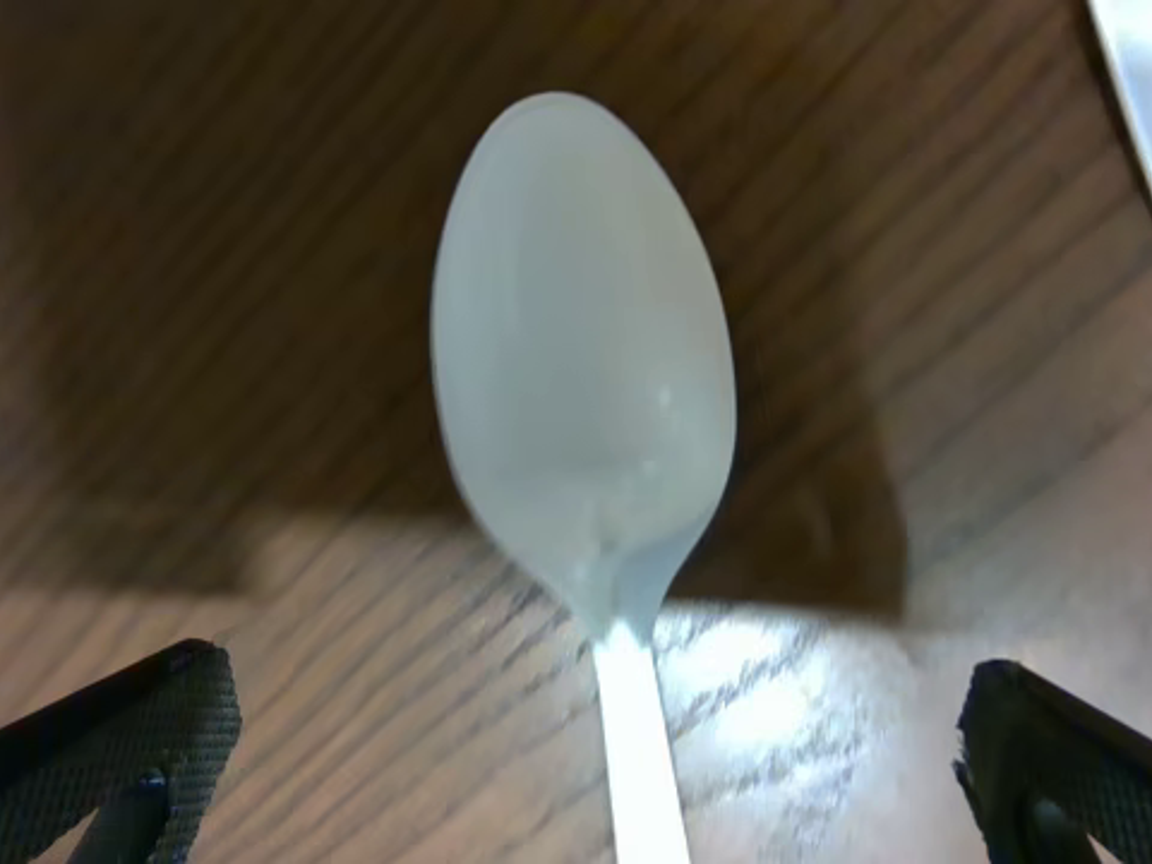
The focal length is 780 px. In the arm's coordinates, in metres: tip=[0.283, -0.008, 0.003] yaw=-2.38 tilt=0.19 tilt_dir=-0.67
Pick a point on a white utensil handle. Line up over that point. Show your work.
White utensil handle: pixel (644, 795)
Where the gripper would land: (595, 645)
Offset right in the image ≈ 0.008 m
Offset up in the image ≈ -0.025 m
Image right, in the arm's axes = (cos(yaw), sin(yaw)) = (cos(-2.38), sin(-2.38)) = (-0.724, -0.690)
Image up, in the arm's axes = (-sin(yaw), cos(yaw)) = (0.690, -0.724)
Move = offset right · image right + offset up · image up = 0.008 · (-0.724, -0.690) + (-0.025) · (0.690, -0.724) = (-0.023, 0.013) m
Target = tip + move = (0.283, -0.008) + (-0.023, 0.013) = (0.260, 0.005) m
Distance to move = √((-0.023)² + 0.013²) = 0.026 m
Lined up before moving (within 0.02 m)? 0.026 ≥ 0.02, so no
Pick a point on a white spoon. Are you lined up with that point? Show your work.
White spoon: pixel (582, 327)
Where the gripper would land: (595, 645)
Offset right in the image ≈ -0.002 m
Offset up in the image ≈ 0.046 m
Image right, in the arm's axes = (cos(yaw), sin(yaw)) = (cos(-2.38), sin(-2.38)) = (-0.724, -0.690)
Image up, in the arm's axes = (-sin(yaw), cos(yaw)) = (0.690, -0.724)
Move = offset right · image right + offset up · image up = -0.002 · (-0.724, -0.690) + 0.046 · (0.690, -0.724) = (0.033, -0.032) m
Target = tip + move = (0.283, -0.008) + (0.033, -0.032) = (0.316, -0.040) m
Distance to move = √(0.033² + (-0.032)²) = 0.046 m
Lined up (within 0.02 m)? 0.046 ≥ 0.02, so no
